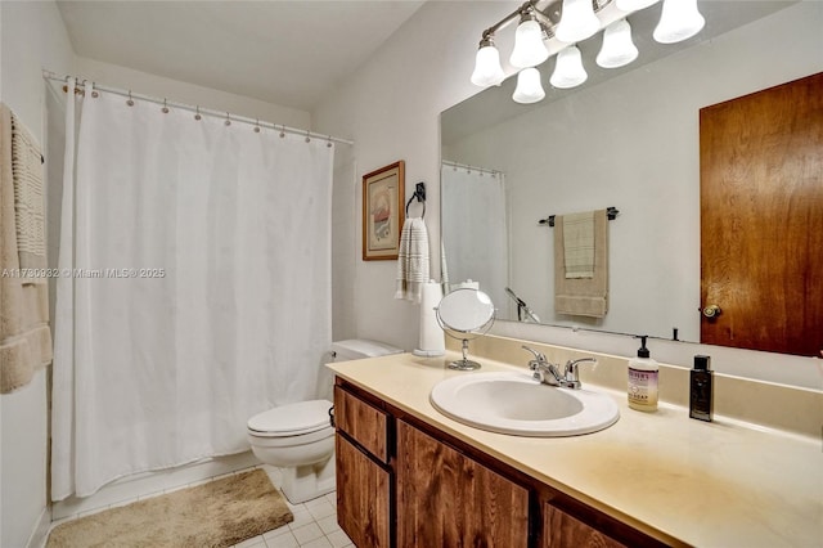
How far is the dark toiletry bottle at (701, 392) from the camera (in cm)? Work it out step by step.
Endpoints: (702, 354), (701, 421)
True size ≈ 15.6 cm
Size in the image = √((702 - 701)² + (421 - 354)²) = 67 px
Focal length ≈ 380 px
Distance = focal length × true size / size in the image = 380 × 15.6 / 67 = 88.5 cm
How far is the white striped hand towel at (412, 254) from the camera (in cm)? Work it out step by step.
Endpoints: (417, 217), (412, 301)
True size ≈ 39.1 cm
Size in the image = √((417 - 412)² + (301 - 217)²) = 84 px
Distance = focal length × true size / size in the image = 380 × 39.1 / 84 = 176.9 cm
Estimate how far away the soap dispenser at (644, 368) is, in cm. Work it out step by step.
Endpoints: (644, 335), (642, 411)
True size ≈ 19.0 cm
Size in the image = √((644 - 642)² + (411 - 335)²) = 76 px
Distance = focal length × true size / size in the image = 380 × 19.0 / 76 = 95.0 cm
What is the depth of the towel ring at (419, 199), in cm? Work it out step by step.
Endpoints: (422, 181), (421, 218)
True size ≈ 17.8 cm
Size in the image = √((422 - 421)² + (218 - 181)²) = 37 px
Distance = focal length × true size / size in the image = 380 × 17.8 / 37 = 182.8 cm
